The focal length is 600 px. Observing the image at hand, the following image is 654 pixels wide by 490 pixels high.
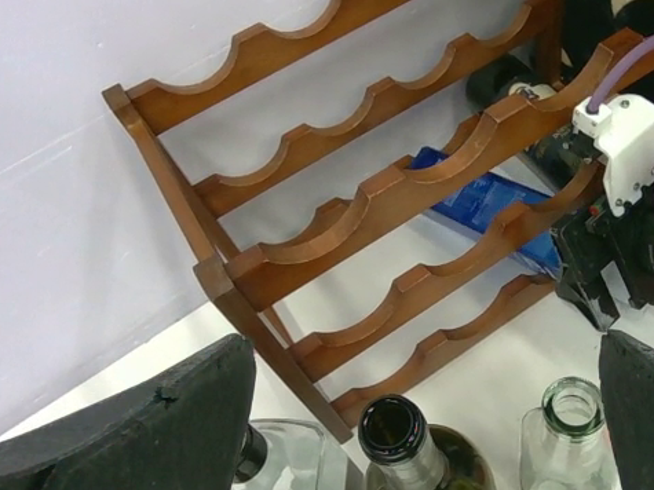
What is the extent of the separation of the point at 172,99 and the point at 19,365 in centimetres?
32.4

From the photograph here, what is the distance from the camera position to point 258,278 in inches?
14.08

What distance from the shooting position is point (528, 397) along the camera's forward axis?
513mm

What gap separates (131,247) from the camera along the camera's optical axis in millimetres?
612

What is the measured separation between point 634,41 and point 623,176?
9.0 centimetres

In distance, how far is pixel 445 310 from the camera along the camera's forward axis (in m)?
0.59

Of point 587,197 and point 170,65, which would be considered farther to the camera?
point 170,65

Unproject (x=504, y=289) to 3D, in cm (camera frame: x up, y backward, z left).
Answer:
(-4.2, -54.4, -16.8)

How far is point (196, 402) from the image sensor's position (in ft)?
0.38

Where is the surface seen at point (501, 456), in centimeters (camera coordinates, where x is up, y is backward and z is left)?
(-18.4, -49.1, -15.1)

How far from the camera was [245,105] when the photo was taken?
57.2 centimetres

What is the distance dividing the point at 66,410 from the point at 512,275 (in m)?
0.48

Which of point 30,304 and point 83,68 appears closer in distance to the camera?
point 83,68

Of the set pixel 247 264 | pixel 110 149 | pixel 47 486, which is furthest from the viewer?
pixel 110 149

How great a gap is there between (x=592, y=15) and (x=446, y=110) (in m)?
0.19

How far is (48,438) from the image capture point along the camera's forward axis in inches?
3.61

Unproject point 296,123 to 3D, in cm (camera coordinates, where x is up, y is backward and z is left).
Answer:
(12.0, -60.9, 2.7)

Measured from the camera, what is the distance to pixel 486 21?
0.64 metres

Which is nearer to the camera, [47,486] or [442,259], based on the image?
[47,486]

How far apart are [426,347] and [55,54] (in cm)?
37.0

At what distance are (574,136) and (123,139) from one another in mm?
371

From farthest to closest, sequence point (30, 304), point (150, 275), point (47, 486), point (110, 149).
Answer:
point (150, 275) > point (30, 304) > point (110, 149) > point (47, 486)

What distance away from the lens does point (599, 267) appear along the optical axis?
0.42m
